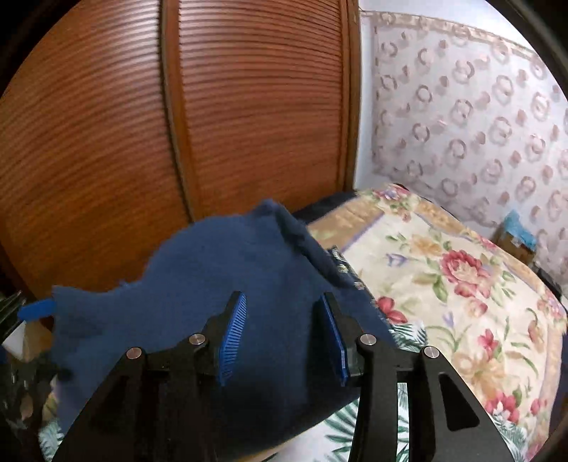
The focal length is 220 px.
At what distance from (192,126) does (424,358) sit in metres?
0.574

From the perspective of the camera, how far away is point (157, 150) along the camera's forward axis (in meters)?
0.424

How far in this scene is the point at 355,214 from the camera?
741 mm

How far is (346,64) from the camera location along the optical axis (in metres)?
0.616

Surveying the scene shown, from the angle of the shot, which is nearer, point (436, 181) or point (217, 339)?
point (217, 339)

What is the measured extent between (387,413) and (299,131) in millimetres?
756

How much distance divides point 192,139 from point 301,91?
1.262ft

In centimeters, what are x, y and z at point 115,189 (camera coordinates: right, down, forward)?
(-38.7, -13.0, 40.4)

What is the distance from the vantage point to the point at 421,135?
3.902 ft

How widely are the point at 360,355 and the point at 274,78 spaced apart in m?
0.681

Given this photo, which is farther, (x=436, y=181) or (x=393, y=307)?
(x=436, y=181)

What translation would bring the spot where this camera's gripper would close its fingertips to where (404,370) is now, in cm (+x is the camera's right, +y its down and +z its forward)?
(4.3, 0.8, -6.7)

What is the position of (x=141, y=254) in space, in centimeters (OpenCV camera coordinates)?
(-38.5, 2.7, 52.9)

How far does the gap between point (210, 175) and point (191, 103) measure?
20.4 cm

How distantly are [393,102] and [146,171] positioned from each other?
5.342ft

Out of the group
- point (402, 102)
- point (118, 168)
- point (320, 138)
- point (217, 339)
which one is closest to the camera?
point (217, 339)

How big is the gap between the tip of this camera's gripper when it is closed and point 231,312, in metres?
0.041

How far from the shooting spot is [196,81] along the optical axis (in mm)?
391

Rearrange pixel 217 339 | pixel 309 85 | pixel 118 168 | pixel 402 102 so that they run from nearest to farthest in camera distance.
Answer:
pixel 217 339, pixel 118 168, pixel 309 85, pixel 402 102

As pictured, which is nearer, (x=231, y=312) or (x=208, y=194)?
(x=231, y=312)

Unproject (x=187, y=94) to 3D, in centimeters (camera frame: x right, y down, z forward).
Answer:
(-21.6, -34.8, 39.7)

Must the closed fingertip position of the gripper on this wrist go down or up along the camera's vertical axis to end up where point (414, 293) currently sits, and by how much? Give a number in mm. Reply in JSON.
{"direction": "down", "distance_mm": 86}

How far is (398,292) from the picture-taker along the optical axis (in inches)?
19.53

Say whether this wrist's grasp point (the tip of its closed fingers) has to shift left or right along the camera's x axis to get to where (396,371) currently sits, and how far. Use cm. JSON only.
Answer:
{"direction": "right", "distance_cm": 3.7}

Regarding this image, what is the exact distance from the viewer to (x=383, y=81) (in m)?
1.187

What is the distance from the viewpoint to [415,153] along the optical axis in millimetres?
1289

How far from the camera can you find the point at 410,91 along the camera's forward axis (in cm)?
108.0
